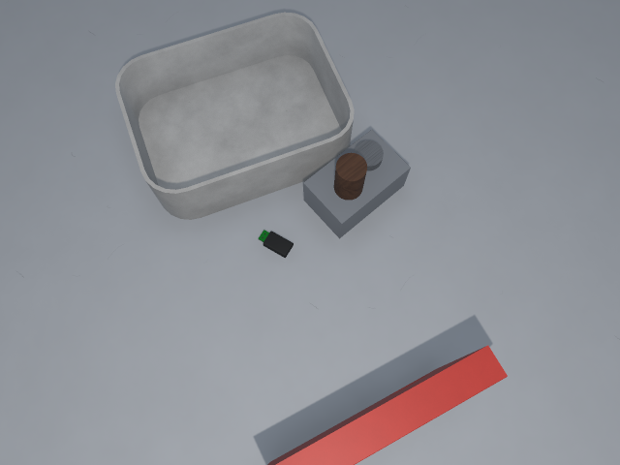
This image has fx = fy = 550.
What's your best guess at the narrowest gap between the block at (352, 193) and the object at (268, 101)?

Roughly 6 millimetres

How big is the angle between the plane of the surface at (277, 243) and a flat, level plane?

Roughly 1 degree

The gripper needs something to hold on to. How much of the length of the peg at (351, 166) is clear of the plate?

Roughly 53 millimetres

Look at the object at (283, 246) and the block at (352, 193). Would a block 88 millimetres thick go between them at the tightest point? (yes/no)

No

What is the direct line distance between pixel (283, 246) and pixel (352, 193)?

Roughly 111 millimetres

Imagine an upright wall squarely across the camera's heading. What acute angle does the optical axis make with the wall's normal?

Roughly 70 degrees

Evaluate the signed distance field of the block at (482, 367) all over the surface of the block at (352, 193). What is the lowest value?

Roughly 191 millimetres

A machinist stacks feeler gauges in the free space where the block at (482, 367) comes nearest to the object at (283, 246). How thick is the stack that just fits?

Roughly 199 millimetres

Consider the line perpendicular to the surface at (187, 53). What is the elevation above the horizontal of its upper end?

Roughly 0 degrees

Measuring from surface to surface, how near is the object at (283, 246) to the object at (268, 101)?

Roughly 47 millimetres

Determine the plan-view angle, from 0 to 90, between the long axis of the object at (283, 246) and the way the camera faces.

Roughly 60 degrees

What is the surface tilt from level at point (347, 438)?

Roughly 0 degrees

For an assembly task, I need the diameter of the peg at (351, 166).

Roughly 35 millimetres

